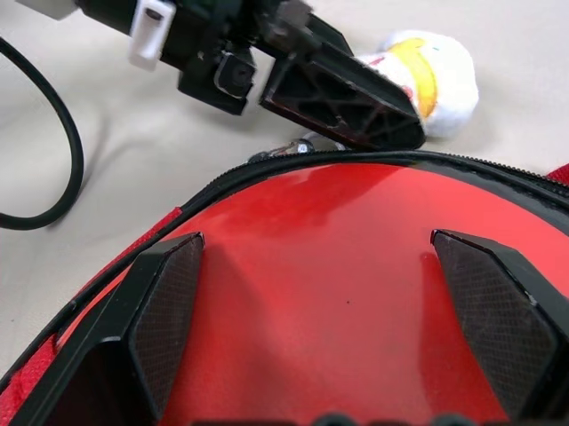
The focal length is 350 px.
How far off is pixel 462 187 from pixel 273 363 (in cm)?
8.5

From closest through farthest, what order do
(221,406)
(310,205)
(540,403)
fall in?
(540,403), (221,406), (310,205)

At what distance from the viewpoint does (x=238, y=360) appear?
0.09 meters

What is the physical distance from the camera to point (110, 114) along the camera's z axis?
203 mm

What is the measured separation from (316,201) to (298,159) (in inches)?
0.79

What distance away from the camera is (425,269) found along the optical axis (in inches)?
4.07

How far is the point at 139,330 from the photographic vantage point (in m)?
0.06

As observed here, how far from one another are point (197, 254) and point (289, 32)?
7.8 centimetres

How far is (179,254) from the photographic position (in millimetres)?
85

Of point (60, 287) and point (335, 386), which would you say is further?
point (60, 287)

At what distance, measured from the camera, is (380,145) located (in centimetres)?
14.3

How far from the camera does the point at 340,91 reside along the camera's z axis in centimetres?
12.7

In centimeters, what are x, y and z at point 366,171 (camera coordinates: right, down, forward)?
(3.1, -1.4, 12.4)

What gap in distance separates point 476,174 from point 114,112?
7.50 inches

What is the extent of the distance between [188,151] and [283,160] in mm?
68

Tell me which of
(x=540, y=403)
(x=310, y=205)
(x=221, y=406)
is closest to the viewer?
(x=540, y=403)

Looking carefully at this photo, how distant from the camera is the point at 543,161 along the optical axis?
0.15 m

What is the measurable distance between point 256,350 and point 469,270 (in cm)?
5.7

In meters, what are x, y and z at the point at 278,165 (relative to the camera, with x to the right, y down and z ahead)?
(0.000, -0.018, 0.131)

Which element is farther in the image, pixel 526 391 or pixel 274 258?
pixel 274 258

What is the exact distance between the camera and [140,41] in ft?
0.42

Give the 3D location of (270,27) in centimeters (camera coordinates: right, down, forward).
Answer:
(-0.3, -6.2, 11.5)

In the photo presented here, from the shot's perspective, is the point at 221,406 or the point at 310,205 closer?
the point at 221,406
